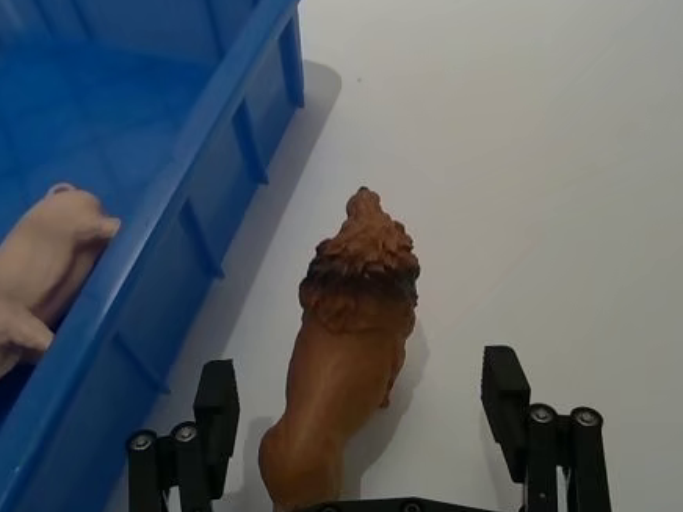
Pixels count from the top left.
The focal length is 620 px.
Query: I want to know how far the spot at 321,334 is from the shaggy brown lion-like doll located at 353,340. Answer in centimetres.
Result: approximately 0.9 cm
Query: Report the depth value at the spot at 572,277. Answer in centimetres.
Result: approximately 23.6 cm
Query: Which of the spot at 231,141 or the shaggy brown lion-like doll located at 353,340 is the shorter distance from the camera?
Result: the shaggy brown lion-like doll located at 353,340
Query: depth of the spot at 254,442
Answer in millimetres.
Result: approximately 207 mm
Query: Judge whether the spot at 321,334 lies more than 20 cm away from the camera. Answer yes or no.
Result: no
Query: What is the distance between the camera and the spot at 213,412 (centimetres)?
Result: approximately 16.2 cm
